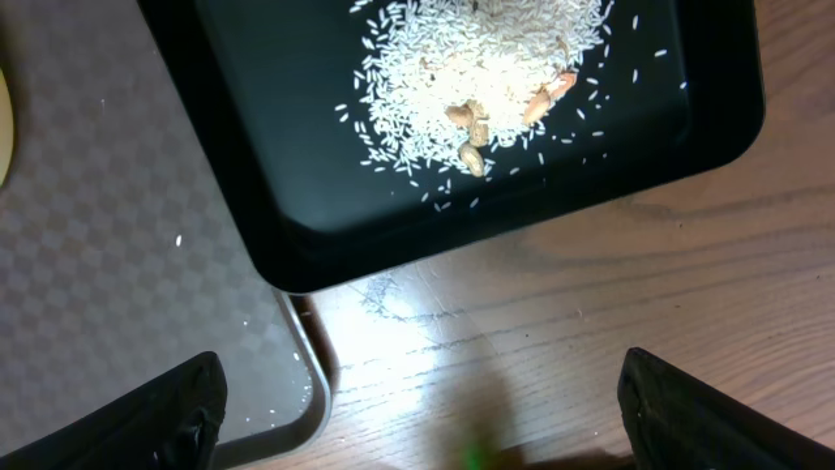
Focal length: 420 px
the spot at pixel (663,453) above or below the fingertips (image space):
below
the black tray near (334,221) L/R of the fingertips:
left
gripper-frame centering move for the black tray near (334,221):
left: 5 centimeters and down: 3 centimeters
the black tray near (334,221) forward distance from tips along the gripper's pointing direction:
17 centimeters
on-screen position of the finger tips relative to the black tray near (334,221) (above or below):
below
